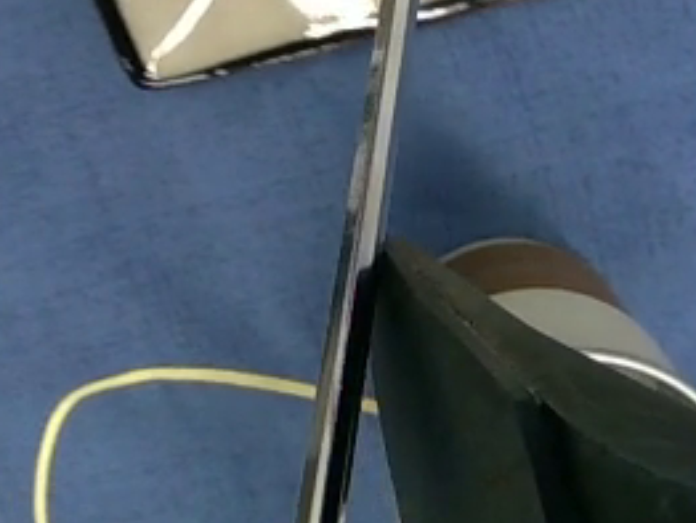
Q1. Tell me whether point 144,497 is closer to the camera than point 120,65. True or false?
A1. False.

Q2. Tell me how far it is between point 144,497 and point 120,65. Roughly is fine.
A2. Approximately 15 centimeters.

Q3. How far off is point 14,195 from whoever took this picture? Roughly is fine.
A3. Approximately 31 centimeters.

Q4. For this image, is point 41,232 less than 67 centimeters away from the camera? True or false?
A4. True.

